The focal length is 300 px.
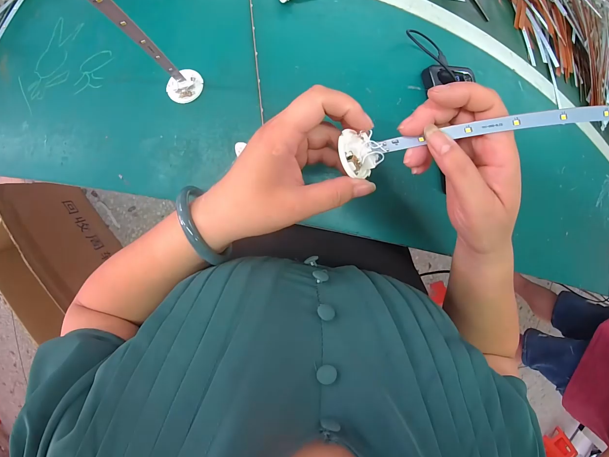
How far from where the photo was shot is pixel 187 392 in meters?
0.14

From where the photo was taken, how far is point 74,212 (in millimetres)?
784

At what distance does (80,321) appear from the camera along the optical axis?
0.22 m

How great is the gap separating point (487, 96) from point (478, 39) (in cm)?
29.4

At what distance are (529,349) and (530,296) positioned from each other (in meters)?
0.39

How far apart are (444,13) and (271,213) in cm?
37.4

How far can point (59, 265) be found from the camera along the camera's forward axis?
1.871 ft

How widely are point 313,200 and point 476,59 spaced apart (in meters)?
0.34

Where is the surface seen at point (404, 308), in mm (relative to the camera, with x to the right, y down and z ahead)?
(74, 57, 205)

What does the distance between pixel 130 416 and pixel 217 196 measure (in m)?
0.16

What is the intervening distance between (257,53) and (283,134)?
0.16 metres

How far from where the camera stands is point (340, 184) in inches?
8.11

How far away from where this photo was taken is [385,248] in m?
0.35

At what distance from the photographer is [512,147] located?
0.15m

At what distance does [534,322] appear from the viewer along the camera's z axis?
1277mm

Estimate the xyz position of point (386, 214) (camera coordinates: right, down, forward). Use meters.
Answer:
(0.093, -0.016, 0.333)

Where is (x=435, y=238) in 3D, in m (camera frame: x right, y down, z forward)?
(0.160, 0.011, 0.341)

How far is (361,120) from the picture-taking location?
0.19 m
